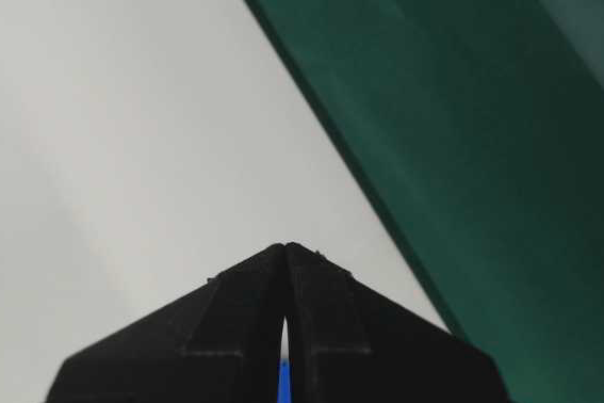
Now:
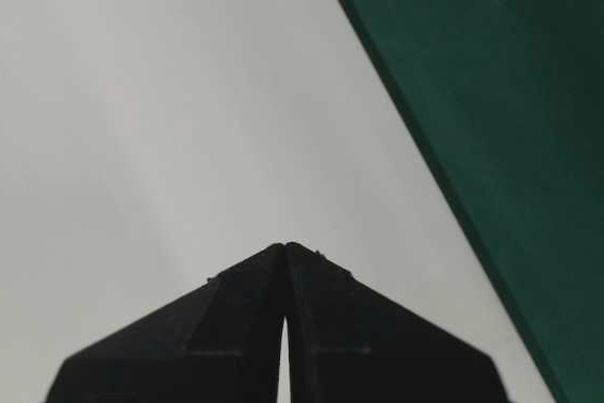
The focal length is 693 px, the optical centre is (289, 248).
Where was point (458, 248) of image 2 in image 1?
[379, 235]
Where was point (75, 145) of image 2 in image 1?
[27, 162]
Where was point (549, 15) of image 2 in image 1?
[448, 28]
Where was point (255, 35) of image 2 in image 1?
[188, 57]
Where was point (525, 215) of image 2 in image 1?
[438, 203]
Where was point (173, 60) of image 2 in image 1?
[115, 81]
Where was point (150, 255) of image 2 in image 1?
[100, 257]
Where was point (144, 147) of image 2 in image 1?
[91, 160]
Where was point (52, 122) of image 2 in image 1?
[6, 142]
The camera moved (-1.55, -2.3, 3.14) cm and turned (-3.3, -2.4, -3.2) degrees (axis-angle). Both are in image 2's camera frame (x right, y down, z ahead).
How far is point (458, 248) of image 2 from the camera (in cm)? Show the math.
In image 1: (379, 235)
Lens distortion: small
Corrected for the turn = (379, 235) rotated by (3.3, 2.4, 3.2) degrees = (411, 201)
Parallax in x = 411 - 458 = -47 px
Pixels from centre = 411 - 289 = 122 px
Depth = (focal length × move right - pixels from centre × move ahead) / parallax = (693 × (-1.55) - 122 × 3.14) / (-47) = (-1074.15 - 383.08) / (-47) = -1457.23 / (-47) = 31.0 cm
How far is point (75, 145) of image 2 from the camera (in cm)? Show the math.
In image 1: (27, 162)
Lens distortion: small
Corrected for the turn = (27, 162) rotated by (3.3, 2.4, 3.2) degrees = (64, 109)
Parallax in y = 109 - 145 = -36 px
Pixels from centre = 109 - 248 = -139 px
Depth = (focal length × move down - pixels from centre × move ahead) / parallax = (693 × (-2.3) - (-139) × 3.14) / (-36) = (-1593.9 - (-436.46)) / (-36) = -1157.44 / (-36) = 32.2 cm
